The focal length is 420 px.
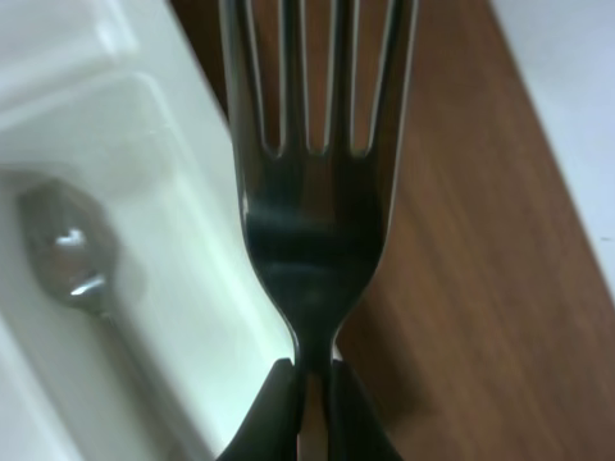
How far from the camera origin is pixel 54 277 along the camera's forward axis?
0.200 metres

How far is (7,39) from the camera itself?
213 mm

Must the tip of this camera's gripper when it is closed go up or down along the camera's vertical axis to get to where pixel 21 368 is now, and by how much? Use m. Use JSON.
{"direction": "down", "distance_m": 0.022}

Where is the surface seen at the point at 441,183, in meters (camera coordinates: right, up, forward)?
(0.085, 0.030, 0.262)

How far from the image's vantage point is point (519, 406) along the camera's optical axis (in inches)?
10.71

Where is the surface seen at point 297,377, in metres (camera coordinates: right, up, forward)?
(-0.002, -0.029, 0.083)

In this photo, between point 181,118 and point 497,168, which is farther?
point 497,168

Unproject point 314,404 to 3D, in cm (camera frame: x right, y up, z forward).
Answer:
(0.1, -3.4, 8.2)

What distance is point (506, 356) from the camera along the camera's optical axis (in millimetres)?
271

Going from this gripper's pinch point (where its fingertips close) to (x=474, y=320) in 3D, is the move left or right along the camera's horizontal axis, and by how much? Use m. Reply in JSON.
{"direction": "right", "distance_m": 0.107}

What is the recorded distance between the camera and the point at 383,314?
0.252 meters

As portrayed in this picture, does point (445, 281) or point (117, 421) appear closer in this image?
point (117, 421)

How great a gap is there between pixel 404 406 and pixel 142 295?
0.168 m

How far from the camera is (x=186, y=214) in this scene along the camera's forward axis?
22.9cm

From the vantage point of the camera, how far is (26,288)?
18.5 centimetres

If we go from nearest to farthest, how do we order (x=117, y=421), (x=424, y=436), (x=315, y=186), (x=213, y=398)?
(x=315, y=186) → (x=117, y=421) → (x=213, y=398) → (x=424, y=436)

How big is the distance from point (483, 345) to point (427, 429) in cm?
6.4

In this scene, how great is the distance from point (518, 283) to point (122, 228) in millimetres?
246

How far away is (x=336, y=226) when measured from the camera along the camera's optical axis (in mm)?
82

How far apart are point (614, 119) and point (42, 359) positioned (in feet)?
1.041

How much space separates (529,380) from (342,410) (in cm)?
25.9

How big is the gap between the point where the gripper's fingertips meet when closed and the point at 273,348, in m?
0.148

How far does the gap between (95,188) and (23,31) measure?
9.1 centimetres

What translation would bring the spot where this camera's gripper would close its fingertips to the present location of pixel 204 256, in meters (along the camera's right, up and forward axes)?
(-0.057, 0.020, 0.136)

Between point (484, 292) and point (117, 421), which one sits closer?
point (117, 421)

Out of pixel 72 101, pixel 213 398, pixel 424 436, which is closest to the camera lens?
pixel 72 101

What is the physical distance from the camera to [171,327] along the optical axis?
0.224 metres
